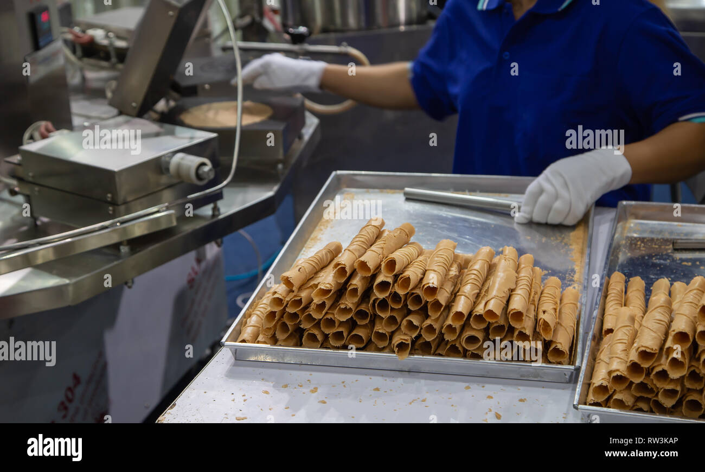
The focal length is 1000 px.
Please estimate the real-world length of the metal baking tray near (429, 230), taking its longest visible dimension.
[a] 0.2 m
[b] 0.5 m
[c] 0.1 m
[b] 0.5 m

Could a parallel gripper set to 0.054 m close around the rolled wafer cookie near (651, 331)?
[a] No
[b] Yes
[b] Yes

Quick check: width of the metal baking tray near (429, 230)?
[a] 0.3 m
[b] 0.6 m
[a] 0.3 m

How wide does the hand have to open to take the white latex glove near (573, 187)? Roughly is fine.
0.1 m.

